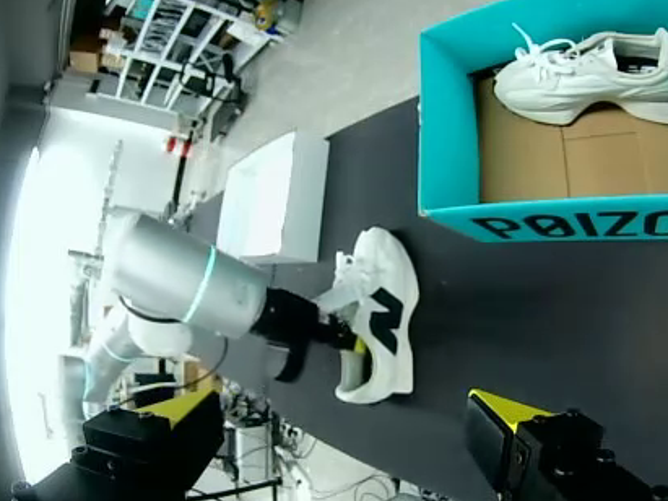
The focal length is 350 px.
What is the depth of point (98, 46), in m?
2.79
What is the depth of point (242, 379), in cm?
99.3
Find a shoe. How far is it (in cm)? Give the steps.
Position in the image: (373, 296)
Edge pixels: (355, 243), (389, 394)
Apparent size = sqrt((389 - 355)^2 + (394 - 243)^2) = 155 px
Actual size: about 25.7 cm
Depth = focal length * actual size / apparent size = 350 * 25.7 / 155 = 58.0 cm
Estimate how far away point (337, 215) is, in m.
0.73
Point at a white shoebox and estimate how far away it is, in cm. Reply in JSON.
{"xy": [275, 187], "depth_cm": 92.9}
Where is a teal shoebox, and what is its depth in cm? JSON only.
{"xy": [457, 179], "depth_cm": 42.8}
